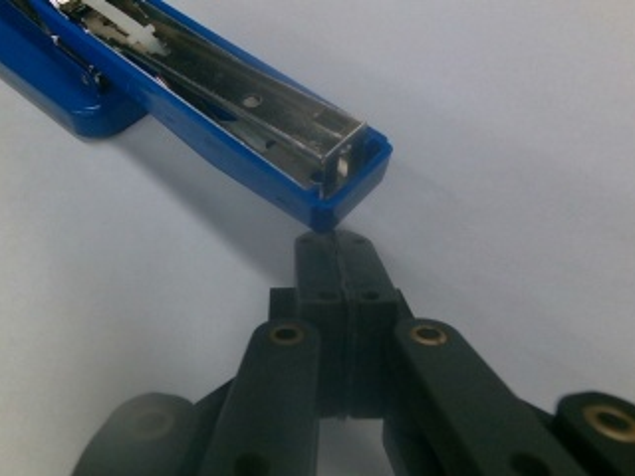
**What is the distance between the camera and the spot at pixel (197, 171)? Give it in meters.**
0.131 meters.

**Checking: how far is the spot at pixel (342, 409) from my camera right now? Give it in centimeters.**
I'd estimate 7.8 centimeters.

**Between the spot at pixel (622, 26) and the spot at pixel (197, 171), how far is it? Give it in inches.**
It's about 6.9 inches.

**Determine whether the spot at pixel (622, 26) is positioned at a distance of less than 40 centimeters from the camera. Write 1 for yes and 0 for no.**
1

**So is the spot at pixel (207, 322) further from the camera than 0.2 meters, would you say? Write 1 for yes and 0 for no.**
0

